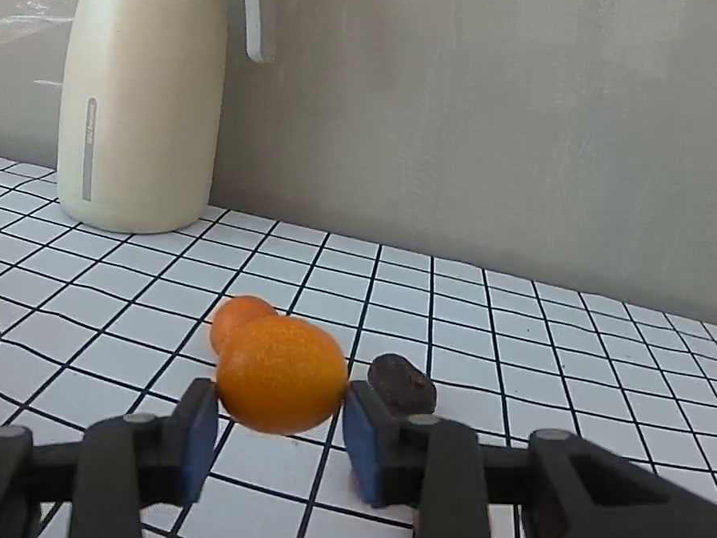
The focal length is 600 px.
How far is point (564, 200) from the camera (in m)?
0.501
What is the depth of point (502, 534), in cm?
21.7
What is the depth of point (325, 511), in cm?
23.7
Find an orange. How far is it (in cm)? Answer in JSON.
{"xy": [280, 372], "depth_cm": 14.1}
